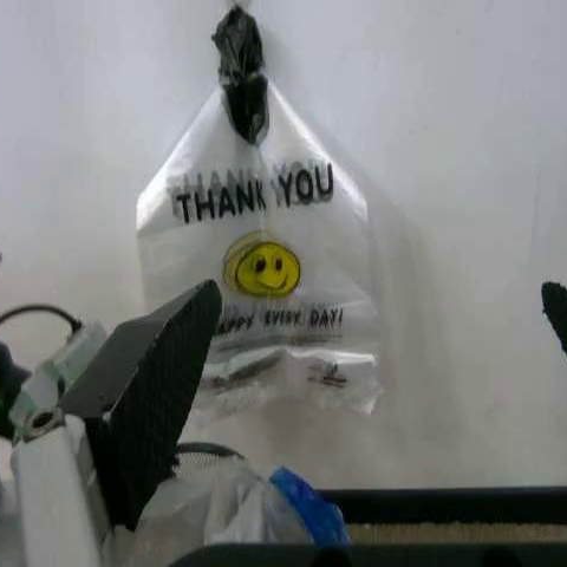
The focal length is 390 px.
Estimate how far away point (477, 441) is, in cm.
61.1
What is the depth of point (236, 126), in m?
0.525
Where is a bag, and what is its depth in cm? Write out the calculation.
Position in the image: (249, 207)
Opposite edges: (137, 222), (366, 204)
Apparent size = √((366 - 137)² + (222 - 204)²) = 230 px
Real size ≈ 30.5 cm
Distance from the camera = focal length · real size / apparent size = 390 · 30.5 / 230 = 51.7 cm
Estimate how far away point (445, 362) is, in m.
0.588
